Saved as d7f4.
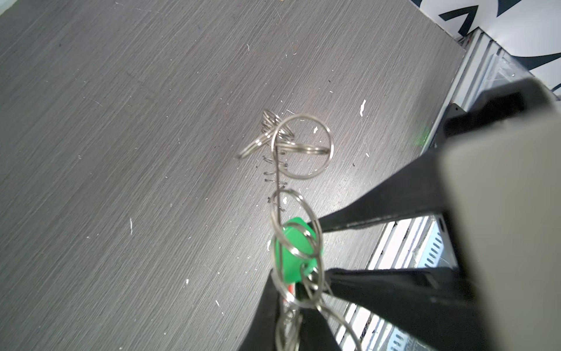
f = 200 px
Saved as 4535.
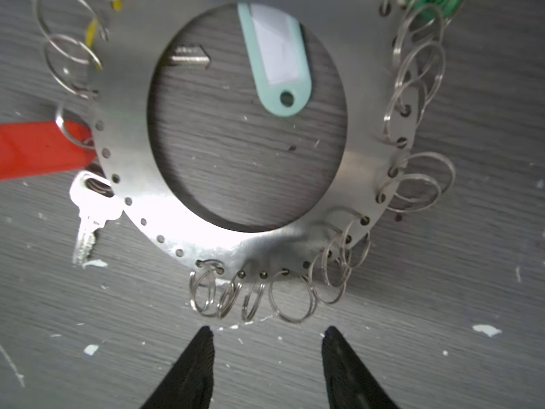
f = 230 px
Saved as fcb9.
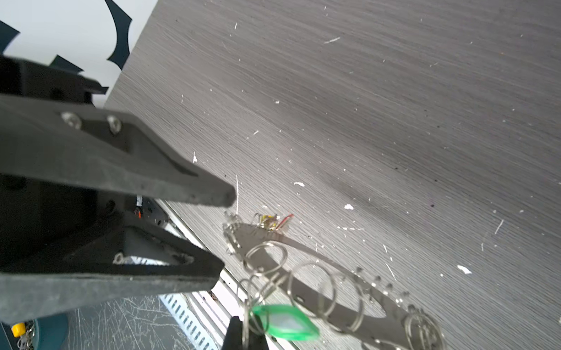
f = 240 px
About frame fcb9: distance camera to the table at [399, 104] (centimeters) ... 35.4
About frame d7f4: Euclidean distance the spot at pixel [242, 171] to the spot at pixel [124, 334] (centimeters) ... 27.8
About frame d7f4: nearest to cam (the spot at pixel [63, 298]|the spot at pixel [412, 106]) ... spot at pixel [63, 298]
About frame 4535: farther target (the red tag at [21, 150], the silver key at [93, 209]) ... silver key
